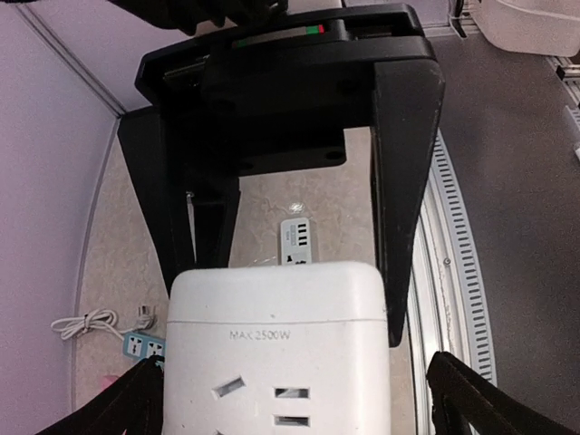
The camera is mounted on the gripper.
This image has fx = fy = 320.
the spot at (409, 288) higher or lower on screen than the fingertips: Higher
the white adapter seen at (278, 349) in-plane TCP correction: Left 0.4 cm, up 3.7 cm
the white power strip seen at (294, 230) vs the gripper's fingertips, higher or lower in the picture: Higher
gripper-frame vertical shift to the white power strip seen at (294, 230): Down 16.1 cm
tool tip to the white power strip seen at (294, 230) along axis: 39.9 cm
